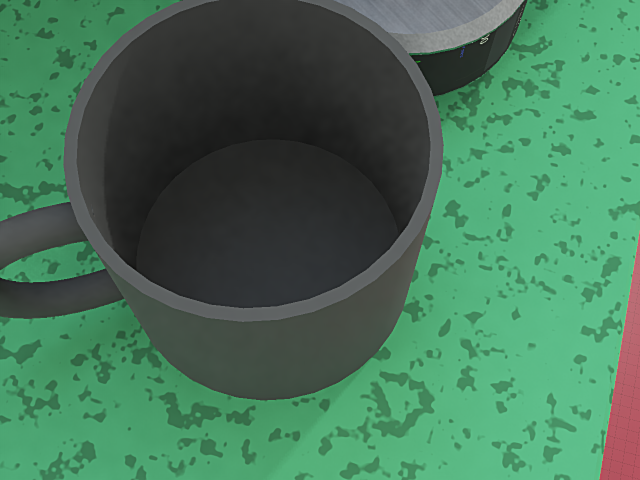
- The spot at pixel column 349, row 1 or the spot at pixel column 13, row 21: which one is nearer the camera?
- The spot at pixel column 349, row 1
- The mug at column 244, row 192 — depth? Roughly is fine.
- Around 11 inches
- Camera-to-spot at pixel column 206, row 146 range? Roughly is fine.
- Around 11 inches
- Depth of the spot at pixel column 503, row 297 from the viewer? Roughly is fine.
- Around 11 inches
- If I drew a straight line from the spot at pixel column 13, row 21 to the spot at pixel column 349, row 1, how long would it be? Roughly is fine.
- Around 5 inches
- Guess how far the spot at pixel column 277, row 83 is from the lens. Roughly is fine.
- Around 10 inches
